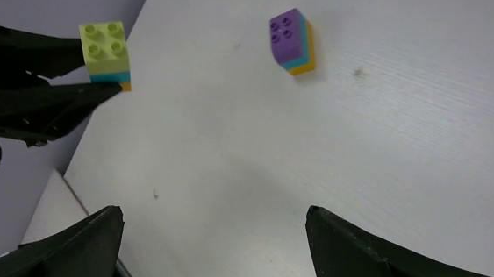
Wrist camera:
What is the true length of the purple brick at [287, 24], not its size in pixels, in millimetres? 55 mm
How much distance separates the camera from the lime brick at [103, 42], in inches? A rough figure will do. 10 in
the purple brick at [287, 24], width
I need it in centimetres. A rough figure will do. 4 cm
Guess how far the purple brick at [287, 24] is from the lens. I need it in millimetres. 401 mm
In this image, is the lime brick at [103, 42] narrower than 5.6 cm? yep
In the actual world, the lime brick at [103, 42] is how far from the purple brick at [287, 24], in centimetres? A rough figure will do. 23 cm
